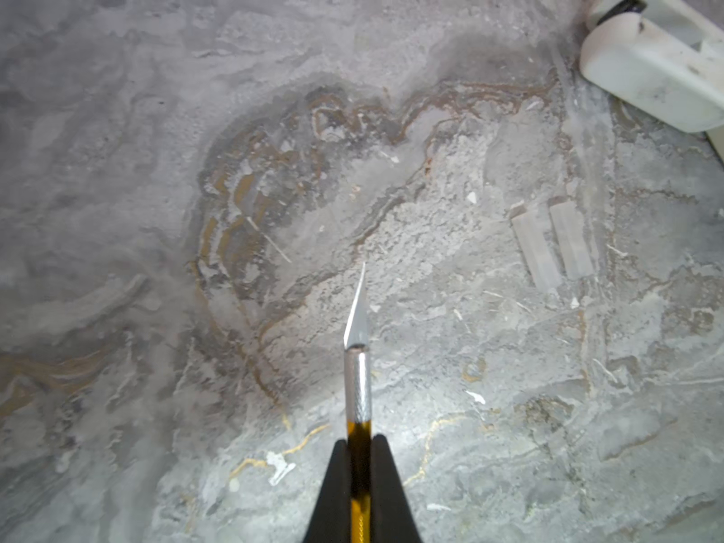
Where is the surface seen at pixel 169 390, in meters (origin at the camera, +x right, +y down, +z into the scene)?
(-0.079, 0.046, 0.123)

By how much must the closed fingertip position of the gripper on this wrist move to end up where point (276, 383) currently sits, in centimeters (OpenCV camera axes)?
(-3.8, -0.6, 3.9)

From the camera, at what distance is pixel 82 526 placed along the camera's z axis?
114mm

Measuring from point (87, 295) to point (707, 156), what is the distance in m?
0.359

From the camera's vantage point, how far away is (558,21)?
0.180 m

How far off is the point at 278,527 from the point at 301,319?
8.6cm

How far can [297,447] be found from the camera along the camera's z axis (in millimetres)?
135

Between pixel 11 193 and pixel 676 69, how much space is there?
1.008 feet

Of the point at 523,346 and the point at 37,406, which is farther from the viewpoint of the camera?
the point at 523,346

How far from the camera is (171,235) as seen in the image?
12.6 centimetres

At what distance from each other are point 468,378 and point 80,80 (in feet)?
0.685

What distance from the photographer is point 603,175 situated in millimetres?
184

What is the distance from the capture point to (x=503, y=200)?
16.6cm

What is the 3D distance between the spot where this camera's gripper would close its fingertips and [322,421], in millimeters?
48

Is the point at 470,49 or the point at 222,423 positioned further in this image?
the point at 470,49

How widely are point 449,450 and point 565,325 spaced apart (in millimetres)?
93

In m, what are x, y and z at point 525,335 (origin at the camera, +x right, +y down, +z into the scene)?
(0.089, 0.033, 0.166)

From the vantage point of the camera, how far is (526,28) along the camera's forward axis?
0.174 metres

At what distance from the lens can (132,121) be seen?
12.4 cm

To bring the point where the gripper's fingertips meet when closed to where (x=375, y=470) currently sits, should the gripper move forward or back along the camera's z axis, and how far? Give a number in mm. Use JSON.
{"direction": "back", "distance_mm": 18}

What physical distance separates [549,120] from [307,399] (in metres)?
0.193

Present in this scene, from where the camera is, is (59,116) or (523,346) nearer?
(59,116)

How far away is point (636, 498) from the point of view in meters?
0.181

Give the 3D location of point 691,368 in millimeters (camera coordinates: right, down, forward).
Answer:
(213, 58, 196)

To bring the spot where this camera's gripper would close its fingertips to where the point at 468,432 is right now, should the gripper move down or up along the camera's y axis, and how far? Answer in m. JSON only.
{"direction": "down", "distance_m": 0.025}
